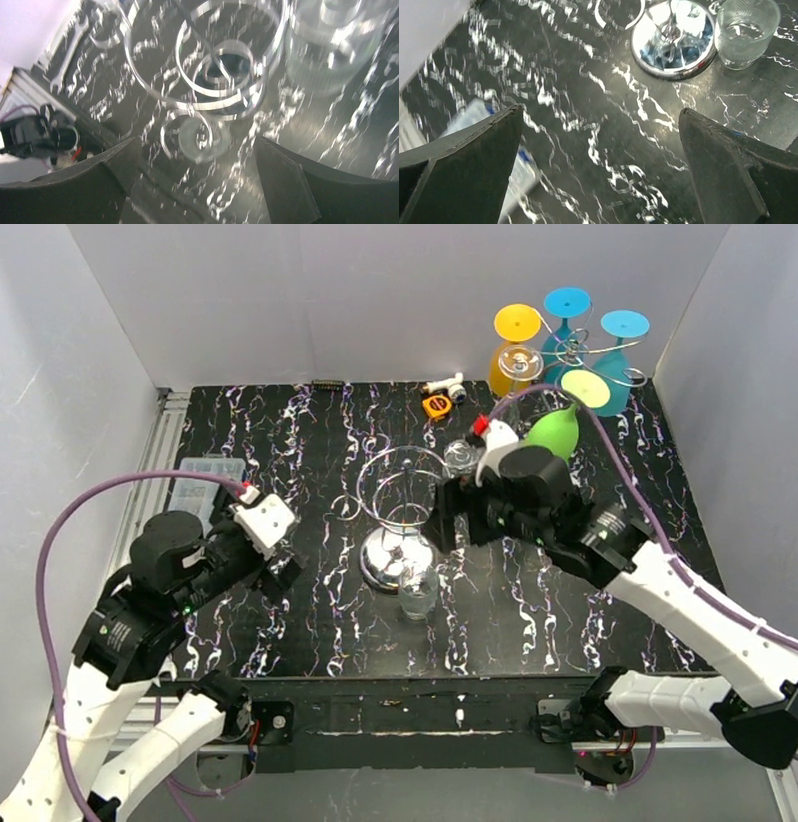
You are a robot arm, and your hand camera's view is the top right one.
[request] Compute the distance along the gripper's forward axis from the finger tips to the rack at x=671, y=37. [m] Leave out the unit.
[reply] 0.257
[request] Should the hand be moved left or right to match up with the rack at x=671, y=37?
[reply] right
